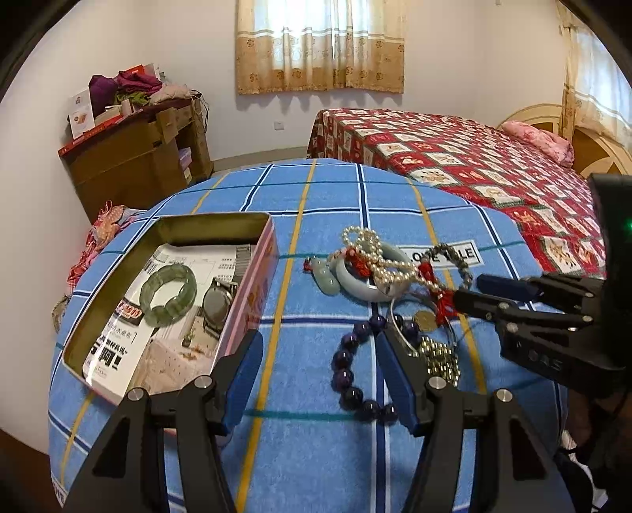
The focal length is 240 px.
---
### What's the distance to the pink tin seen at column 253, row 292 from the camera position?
about 7 inches

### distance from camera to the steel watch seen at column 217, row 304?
about 7 inches

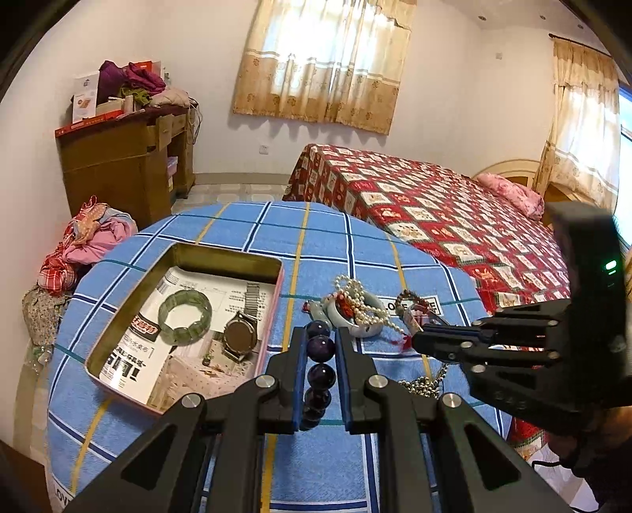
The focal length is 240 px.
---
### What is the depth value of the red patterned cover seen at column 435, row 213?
about 26 inches

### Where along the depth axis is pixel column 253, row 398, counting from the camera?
about 3 inches

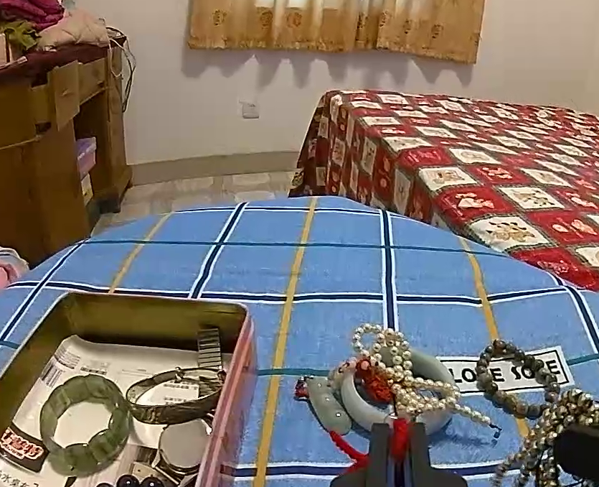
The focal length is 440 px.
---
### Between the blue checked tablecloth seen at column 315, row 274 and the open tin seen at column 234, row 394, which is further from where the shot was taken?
the blue checked tablecloth

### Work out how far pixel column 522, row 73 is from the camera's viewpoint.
about 89 inches

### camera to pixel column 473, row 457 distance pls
about 8 inches

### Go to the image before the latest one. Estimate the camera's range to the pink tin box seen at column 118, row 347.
about 7 inches

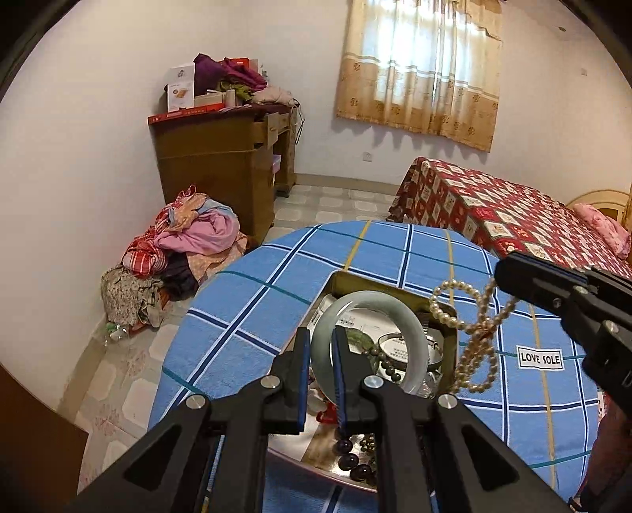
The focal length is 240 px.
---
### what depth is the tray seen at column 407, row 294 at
about 10 inches

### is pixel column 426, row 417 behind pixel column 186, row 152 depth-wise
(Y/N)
N

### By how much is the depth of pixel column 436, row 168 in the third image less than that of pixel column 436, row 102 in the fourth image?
32 inches

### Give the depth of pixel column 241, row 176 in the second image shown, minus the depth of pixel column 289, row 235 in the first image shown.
72 inches

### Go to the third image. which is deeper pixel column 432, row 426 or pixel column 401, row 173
pixel column 401, row 173

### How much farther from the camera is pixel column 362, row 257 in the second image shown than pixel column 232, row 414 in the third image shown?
6 inches

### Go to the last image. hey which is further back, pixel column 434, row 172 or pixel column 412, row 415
pixel column 434, row 172

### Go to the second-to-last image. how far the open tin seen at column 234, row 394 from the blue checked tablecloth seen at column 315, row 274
about 7 inches

